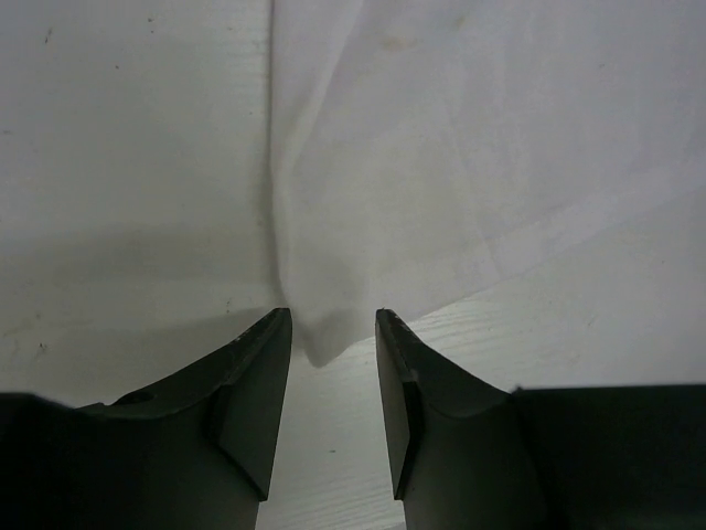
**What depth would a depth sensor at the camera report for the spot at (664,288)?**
21.9 cm

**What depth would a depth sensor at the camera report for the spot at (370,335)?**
18.0 cm

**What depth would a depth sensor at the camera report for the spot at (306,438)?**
18.4 cm

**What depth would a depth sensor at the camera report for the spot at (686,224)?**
21.2 cm

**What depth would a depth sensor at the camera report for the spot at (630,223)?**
20.3 cm

